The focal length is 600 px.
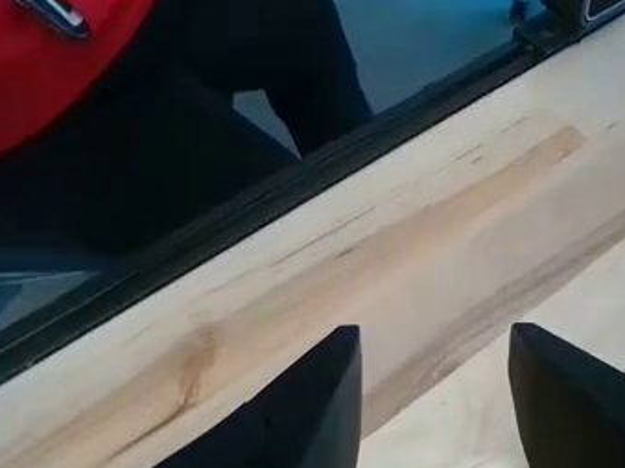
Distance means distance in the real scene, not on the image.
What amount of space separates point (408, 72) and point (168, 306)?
47.03 inches

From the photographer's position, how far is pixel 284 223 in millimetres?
244

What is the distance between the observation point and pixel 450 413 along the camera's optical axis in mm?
189

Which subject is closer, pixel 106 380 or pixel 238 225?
pixel 106 380

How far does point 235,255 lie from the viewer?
23.8 cm

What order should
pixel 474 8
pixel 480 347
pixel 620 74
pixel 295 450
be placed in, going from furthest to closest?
1. pixel 474 8
2. pixel 620 74
3. pixel 480 347
4. pixel 295 450

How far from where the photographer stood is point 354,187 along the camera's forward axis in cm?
25.1

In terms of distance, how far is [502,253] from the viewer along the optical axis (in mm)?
222

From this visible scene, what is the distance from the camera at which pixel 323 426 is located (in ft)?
0.23

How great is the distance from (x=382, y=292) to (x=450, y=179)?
0.06 m

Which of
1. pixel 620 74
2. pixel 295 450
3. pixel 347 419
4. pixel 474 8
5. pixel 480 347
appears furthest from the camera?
pixel 474 8

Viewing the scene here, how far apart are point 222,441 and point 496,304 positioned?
0.16 metres

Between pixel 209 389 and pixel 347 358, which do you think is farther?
pixel 209 389

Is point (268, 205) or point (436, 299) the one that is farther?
point (268, 205)

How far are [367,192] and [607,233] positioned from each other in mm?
97

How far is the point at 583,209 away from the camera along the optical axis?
228 millimetres

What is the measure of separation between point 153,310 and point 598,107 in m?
0.21

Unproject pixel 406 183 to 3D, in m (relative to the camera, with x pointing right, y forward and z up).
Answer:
(0.040, 0.248, 0.021)

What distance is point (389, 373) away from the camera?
0.20 meters

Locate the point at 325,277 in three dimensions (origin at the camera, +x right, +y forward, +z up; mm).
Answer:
(6, 227, -16)

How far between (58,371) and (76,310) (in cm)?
2.2

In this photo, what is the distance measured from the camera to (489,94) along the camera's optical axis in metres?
0.27

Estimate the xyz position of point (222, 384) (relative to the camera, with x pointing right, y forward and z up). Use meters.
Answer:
(-0.030, 0.208, -0.051)
